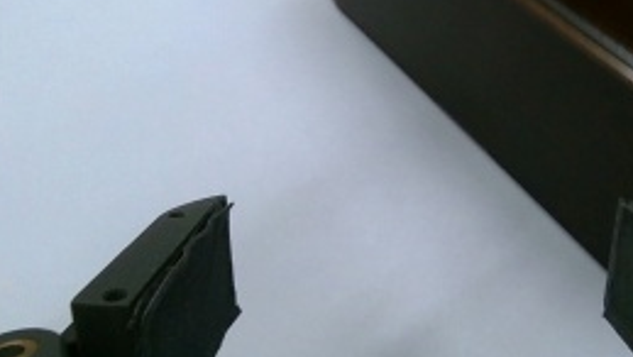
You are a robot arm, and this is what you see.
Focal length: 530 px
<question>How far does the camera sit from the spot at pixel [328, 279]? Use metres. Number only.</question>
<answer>0.168</answer>
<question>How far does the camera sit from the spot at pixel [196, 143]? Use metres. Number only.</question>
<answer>0.210</answer>
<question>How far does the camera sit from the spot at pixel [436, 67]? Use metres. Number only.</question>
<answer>0.196</answer>
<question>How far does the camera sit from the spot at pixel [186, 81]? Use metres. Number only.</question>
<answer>0.233</answer>
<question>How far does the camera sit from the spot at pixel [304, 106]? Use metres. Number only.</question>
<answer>0.217</answer>
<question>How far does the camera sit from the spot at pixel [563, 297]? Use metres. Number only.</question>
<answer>0.156</answer>
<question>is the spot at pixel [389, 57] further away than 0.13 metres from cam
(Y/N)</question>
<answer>Y.</answer>
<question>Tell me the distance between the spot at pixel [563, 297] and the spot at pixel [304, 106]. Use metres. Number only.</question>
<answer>0.121</answer>
